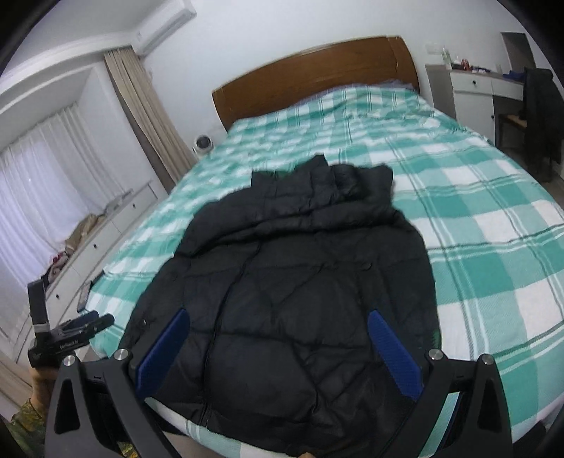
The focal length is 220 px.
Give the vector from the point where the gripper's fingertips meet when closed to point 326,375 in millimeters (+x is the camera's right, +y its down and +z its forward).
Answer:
(44, 90, 53)

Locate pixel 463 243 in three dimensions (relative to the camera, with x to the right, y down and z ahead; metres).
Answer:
(0.287, -0.004, 0.249)

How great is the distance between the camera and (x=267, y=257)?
0.343m

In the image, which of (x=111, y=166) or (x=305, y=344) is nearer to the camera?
(x=305, y=344)

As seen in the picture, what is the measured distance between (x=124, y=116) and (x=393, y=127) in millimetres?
2736

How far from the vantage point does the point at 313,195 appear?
0.408m

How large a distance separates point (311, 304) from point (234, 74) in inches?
92.51

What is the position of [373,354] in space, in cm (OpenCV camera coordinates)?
(8.9, 10.3, 17.6)

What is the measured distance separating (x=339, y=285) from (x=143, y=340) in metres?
0.221

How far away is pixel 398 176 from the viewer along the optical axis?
1.481ft

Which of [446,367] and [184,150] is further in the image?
[184,150]

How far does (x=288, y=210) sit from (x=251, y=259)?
11.6 centimetres

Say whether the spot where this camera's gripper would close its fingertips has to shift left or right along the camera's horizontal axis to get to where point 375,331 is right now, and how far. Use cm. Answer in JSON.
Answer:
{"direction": "right", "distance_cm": 4.9}

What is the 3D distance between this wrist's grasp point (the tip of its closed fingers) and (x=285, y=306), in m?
0.125

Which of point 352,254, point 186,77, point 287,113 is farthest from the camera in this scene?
point 186,77

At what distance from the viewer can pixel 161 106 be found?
6.664 feet

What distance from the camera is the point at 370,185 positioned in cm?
38.0

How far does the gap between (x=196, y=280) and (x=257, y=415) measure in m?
0.241

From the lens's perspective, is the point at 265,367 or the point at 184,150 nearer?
the point at 265,367

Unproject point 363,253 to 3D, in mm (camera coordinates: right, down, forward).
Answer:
(114, 10, 284)

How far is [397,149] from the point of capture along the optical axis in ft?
1.869

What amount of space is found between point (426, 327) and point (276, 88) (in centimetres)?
205.9

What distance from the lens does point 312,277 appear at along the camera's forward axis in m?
0.273

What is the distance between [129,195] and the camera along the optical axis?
1.981m

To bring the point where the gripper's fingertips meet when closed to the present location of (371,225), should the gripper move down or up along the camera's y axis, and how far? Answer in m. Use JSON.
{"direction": "up", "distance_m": 0.070}

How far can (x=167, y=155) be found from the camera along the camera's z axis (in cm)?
220.5

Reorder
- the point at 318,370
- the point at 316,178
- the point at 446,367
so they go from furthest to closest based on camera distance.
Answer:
the point at 316,178
the point at 318,370
the point at 446,367
